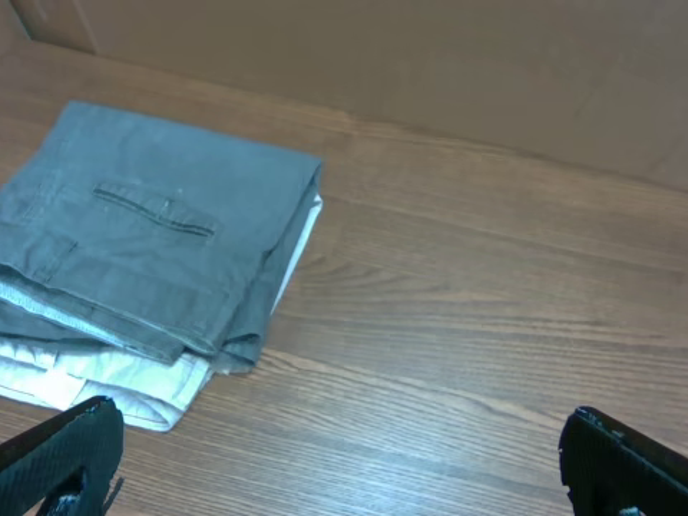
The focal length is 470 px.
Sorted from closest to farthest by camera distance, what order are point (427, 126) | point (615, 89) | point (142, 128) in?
1. point (142, 128)
2. point (615, 89)
3. point (427, 126)

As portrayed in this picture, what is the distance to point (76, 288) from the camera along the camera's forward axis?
397 mm

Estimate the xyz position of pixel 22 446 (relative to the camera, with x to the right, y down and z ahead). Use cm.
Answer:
(-4.9, 2.8, 6.9)

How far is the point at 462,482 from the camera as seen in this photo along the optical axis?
416 mm

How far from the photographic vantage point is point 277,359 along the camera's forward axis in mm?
457

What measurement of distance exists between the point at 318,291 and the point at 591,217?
1.257 ft

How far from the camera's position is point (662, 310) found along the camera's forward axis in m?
0.547

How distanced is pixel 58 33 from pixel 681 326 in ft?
2.935

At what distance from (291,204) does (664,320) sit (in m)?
0.452

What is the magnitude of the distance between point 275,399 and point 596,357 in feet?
1.134

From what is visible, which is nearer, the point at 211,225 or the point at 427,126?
the point at 211,225

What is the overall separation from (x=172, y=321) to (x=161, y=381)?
0.052 m

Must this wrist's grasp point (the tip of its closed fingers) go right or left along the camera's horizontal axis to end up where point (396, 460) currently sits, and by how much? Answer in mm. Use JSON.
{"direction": "right", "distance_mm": 48}

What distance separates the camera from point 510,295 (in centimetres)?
53.1

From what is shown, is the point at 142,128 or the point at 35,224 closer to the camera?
the point at 35,224

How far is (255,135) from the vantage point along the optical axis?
0.619 metres

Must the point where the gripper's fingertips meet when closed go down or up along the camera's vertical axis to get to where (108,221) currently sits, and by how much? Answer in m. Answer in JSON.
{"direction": "up", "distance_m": 0.068}

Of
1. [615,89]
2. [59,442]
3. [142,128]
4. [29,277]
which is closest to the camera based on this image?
[59,442]

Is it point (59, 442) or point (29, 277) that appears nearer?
point (59, 442)

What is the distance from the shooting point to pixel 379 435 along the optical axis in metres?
0.430

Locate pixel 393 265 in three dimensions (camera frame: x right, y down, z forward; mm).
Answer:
(56, 9, 534)

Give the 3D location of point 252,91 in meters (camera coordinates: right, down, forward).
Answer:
(-0.130, -0.239, 0.666)

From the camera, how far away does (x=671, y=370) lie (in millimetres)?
504

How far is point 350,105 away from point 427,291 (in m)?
0.299

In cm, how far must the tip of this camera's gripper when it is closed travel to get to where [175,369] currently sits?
33.6

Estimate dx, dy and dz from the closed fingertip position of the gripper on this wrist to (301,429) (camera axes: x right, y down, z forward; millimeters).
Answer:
(-38, 122, 328)

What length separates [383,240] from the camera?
0.551 metres
